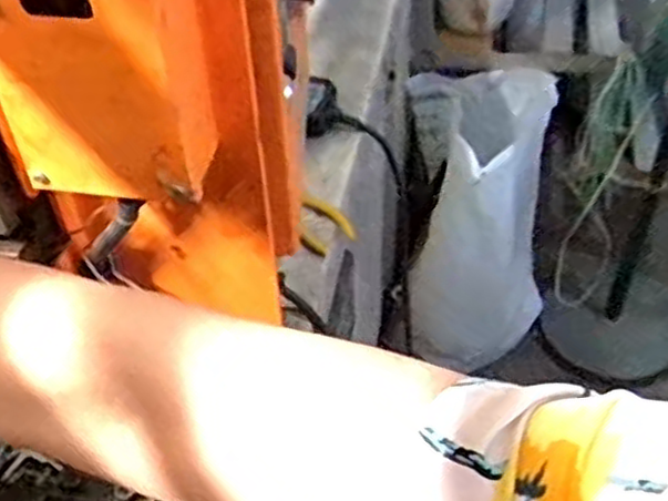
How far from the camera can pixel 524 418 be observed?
279 mm

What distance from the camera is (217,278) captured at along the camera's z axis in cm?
62.7

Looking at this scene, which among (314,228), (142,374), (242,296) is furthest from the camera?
(314,228)

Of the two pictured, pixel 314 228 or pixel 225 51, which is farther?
pixel 314 228

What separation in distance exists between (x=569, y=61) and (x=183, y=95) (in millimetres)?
1340

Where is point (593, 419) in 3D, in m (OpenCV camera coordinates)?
(0.085, 0.056, 0.272)

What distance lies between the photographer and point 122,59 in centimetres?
43.2

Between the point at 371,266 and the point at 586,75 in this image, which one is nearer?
the point at 371,266

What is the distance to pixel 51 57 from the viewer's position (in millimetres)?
436

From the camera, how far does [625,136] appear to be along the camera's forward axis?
5.497 ft

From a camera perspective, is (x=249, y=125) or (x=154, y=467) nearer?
(x=154, y=467)

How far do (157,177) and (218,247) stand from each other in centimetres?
12.8

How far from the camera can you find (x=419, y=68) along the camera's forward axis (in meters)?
1.59

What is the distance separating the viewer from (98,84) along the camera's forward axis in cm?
44.6

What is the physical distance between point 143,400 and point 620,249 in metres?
1.64

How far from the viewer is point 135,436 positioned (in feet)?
1.06

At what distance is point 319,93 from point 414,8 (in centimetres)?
55.5

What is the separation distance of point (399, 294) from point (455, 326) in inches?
6.76

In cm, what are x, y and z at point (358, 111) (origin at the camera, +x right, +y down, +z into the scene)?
(3.2, -18.3, 108.0)

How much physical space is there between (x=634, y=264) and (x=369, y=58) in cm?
96.4

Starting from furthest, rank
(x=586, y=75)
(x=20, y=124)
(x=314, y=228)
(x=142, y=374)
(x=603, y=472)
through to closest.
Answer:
1. (x=586, y=75)
2. (x=314, y=228)
3. (x=20, y=124)
4. (x=142, y=374)
5. (x=603, y=472)

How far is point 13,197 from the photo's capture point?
1.751 ft

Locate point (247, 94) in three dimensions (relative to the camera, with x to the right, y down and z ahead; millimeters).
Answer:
(-54, -96, 508)
